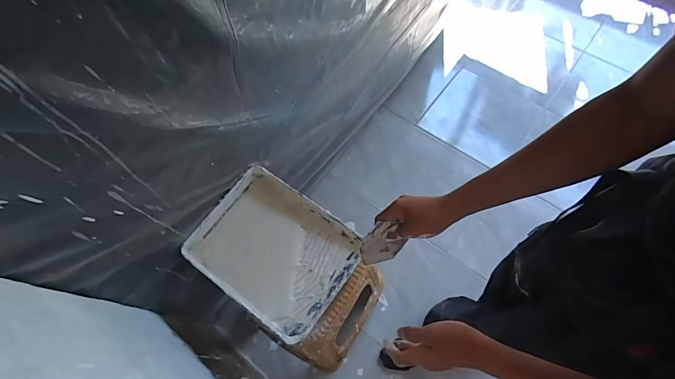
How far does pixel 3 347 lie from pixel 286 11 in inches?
25.43

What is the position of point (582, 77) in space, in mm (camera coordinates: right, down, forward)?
(1002, -459, 1480)

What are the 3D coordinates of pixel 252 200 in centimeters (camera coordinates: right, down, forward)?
(-21.5, 2.8, 91.2)

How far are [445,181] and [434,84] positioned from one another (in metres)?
0.490

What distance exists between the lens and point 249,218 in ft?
2.938

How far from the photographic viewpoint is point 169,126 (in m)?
0.596

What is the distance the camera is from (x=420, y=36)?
1447 millimetres

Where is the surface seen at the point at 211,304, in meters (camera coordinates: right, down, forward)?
(-0.411, 0.376, 1.183)

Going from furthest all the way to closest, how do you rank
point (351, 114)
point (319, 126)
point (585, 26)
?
point (585, 26), point (351, 114), point (319, 126)

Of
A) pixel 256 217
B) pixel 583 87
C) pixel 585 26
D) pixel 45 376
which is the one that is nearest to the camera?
pixel 45 376

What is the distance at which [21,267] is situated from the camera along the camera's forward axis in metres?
0.510

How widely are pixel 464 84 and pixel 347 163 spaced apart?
655mm

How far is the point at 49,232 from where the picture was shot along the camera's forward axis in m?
0.524

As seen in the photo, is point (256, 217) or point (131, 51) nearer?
point (131, 51)

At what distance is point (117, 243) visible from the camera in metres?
0.647

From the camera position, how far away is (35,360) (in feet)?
1.305

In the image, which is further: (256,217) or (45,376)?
(256,217)

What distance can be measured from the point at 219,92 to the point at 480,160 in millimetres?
1081

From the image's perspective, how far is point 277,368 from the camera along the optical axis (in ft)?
3.769

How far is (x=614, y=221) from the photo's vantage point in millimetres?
445

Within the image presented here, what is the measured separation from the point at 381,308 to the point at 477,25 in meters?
1.438

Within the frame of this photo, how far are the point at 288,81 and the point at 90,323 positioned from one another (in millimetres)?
612

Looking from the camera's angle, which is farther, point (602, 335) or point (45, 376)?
point (602, 335)
